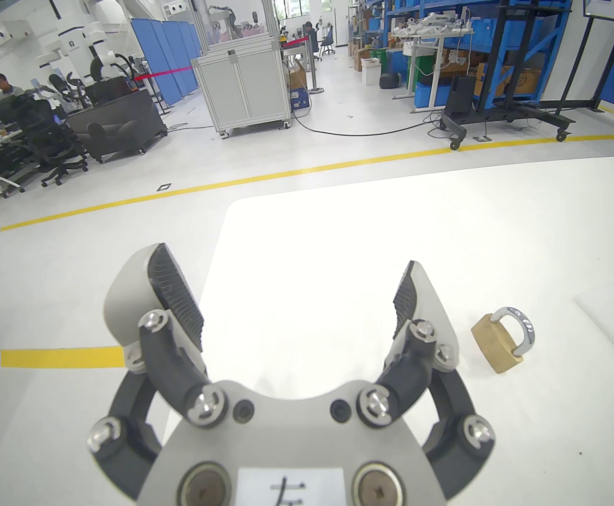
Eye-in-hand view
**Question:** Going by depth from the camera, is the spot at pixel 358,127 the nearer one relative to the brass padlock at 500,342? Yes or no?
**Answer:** no

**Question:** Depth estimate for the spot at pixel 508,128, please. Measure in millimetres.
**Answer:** 1930 millimetres

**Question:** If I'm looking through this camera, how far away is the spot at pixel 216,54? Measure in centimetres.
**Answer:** 225.0 centimetres

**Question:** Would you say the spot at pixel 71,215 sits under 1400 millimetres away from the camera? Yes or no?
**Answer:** no

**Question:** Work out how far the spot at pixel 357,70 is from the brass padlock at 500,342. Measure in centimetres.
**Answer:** 622.8 centimetres

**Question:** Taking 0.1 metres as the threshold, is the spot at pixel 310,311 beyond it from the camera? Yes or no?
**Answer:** yes

